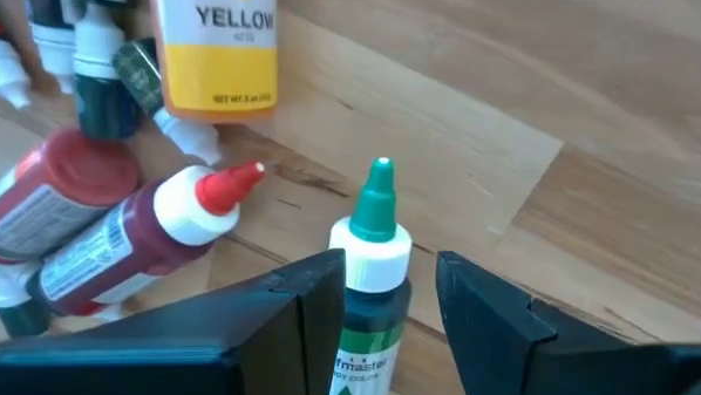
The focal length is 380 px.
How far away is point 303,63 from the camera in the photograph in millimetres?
129

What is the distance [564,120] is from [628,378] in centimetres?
9.1

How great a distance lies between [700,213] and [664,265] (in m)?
0.019

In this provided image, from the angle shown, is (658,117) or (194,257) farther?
(194,257)

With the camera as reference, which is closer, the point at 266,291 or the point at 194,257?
the point at 266,291

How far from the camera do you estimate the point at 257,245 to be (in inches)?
6.50

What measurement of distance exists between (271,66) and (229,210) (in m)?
0.054

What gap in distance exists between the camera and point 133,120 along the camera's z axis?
15.1 centimetres

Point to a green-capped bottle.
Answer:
(371,283)

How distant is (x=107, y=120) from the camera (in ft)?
0.475

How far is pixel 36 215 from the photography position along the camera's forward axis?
0.501 ft

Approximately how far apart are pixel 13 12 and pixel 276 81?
121 millimetres

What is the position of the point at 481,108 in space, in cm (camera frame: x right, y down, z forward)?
(4.1, -2.8, 11.7)

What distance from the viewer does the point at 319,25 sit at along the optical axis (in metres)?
0.122

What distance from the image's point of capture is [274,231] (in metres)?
0.160

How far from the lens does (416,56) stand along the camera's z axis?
0.384 feet

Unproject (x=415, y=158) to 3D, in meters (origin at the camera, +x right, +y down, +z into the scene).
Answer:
(0.022, -0.013, 0.130)

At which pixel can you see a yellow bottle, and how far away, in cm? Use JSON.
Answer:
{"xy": [218, 47], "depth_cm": 10.5}

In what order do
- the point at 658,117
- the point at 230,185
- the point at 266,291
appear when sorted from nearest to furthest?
the point at 266,291
the point at 658,117
the point at 230,185
